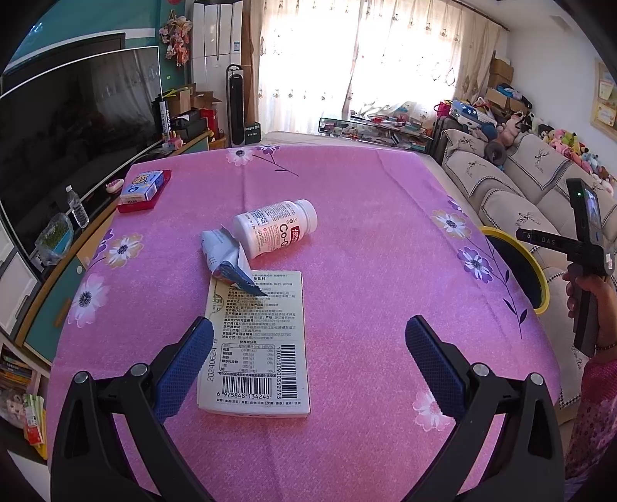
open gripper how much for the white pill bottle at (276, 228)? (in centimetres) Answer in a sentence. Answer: A gripper closing on the white pill bottle at (276, 228) needs an opening of about 4.4 centimetres.
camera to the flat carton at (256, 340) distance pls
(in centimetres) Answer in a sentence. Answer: The flat carton at (256, 340) has a depth from the camera of 15.3 centimetres.
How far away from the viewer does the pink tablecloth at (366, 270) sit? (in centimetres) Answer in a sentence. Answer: The estimated depth of the pink tablecloth at (366, 270) from the camera is 24.8 centimetres.
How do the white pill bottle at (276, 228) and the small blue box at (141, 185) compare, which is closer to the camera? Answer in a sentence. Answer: Measured from the camera, the closer of the white pill bottle at (276, 228) and the small blue box at (141, 185) is the white pill bottle.
